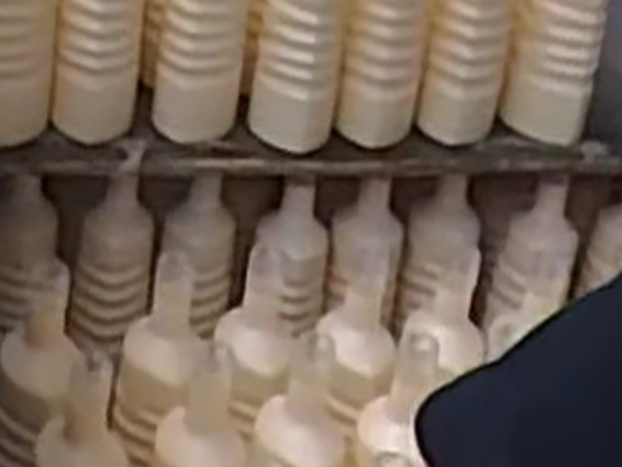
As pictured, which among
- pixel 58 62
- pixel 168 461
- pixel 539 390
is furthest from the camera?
pixel 58 62

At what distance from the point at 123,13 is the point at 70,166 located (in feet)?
0.466

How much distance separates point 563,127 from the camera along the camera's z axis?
1.504 m

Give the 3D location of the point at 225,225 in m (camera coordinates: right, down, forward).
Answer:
(-0.082, -0.008, 1.466)

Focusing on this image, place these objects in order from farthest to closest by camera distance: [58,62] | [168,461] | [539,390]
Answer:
[58,62] > [168,461] > [539,390]

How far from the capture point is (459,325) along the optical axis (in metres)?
1.325

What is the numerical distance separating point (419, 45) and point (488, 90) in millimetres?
82

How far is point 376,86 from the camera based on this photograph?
1.432 m

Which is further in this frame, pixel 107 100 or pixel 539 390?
pixel 107 100

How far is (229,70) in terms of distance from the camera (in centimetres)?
142.7

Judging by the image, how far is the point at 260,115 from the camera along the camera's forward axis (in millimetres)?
1408

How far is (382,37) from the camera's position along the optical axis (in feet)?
4.638

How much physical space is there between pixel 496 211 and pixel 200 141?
32.1 cm

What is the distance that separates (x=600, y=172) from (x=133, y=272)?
462 millimetres

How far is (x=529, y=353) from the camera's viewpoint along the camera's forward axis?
1.214 ft

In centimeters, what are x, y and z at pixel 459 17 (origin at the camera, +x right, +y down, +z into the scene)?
(13.3, -19.4, 138.4)

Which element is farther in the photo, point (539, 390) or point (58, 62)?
point (58, 62)

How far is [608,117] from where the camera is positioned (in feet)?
5.416

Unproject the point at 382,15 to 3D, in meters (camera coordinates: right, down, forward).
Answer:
(0.065, -0.199, 1.401)

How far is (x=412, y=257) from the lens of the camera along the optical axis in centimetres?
161.2

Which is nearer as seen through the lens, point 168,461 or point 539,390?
point 539,390

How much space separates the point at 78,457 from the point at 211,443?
107mm

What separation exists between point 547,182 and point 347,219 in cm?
20.2
